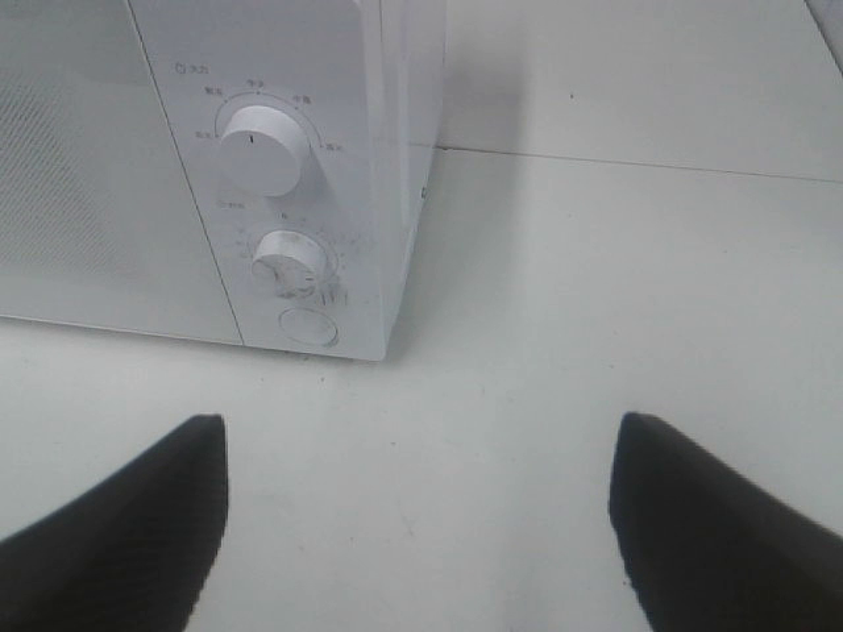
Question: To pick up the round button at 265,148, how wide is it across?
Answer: 3.6 cm

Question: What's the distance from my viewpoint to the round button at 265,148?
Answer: 28.2 cm

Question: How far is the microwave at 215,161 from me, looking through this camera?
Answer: 31.1 cm

